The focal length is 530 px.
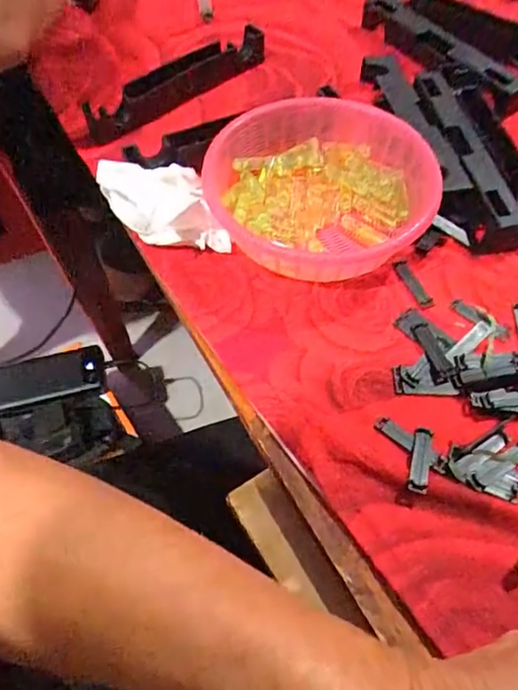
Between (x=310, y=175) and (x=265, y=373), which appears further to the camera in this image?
(x=310, y=175)

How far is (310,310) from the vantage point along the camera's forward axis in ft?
1.248

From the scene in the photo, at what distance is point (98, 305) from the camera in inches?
36.36

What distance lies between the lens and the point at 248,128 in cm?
42.6

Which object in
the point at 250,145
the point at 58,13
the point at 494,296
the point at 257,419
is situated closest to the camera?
the point at 257,419

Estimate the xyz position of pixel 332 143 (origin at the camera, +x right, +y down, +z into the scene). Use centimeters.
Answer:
(6.1, -16.9, 44.7)

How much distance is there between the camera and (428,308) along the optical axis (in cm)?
38.4

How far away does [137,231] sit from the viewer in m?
0.396

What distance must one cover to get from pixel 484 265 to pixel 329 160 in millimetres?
151

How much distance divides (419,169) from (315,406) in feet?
0.673

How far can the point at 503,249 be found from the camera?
41.3 centimetres

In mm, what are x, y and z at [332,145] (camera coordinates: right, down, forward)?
(61, -167, 447)

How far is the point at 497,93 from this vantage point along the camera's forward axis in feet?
1.616

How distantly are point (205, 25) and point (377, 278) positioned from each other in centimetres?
40.0

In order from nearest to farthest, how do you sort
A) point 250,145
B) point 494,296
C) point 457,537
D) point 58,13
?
1. point 457,537
2. point 494,296
3. point 250,145
4. point 58,13

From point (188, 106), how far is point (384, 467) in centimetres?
38.4

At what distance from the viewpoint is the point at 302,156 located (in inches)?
17.53

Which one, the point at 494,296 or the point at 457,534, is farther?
the point at 494,296

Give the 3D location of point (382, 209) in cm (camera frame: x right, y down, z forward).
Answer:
(9.8, -10.7, 42.3)

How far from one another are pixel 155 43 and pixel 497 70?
361mm

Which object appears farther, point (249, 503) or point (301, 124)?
point (301, 124)

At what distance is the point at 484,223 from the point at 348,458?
0.717ft

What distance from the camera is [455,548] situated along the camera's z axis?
0.302 metres
